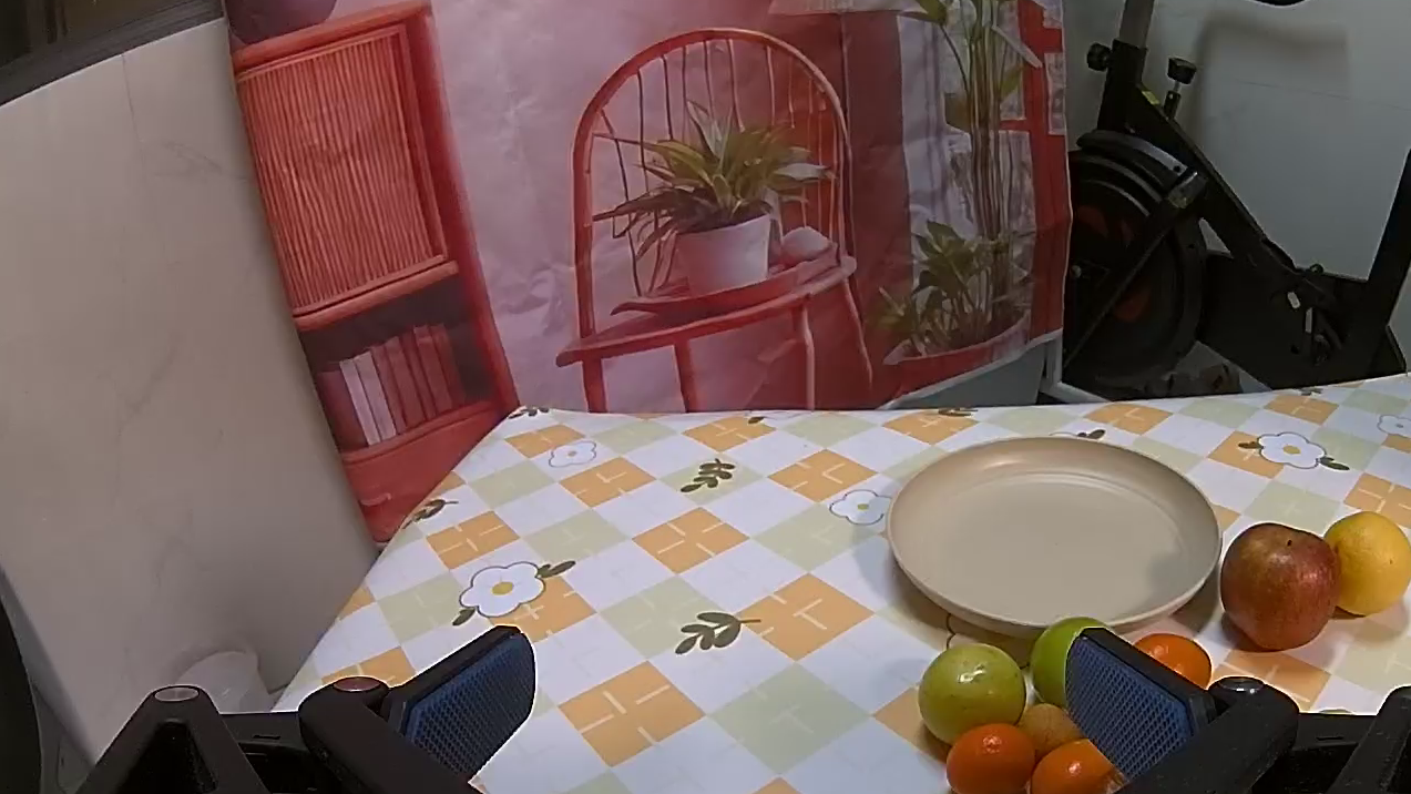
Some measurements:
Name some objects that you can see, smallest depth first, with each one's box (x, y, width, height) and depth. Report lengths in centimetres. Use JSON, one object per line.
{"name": "green apple", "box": [918, 643, 108, 101], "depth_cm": 34.3}
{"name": "orange tangerine", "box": [1135, 632, 78, 57], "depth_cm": 35.1}
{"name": "red apple", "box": [1220, 523, 119, 128], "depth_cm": 35.2}
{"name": "green apple", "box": [1029, 617, 75, 93], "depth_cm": 35.5}
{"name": "beige round plate", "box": [887, 437, 333, 198], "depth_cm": 49.2}

